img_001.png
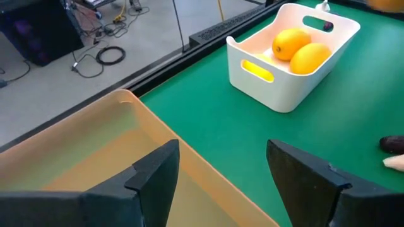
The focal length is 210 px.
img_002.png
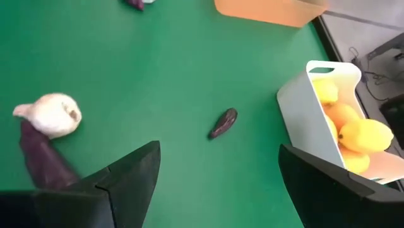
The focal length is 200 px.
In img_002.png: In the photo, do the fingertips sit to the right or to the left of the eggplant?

right

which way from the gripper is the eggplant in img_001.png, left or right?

right

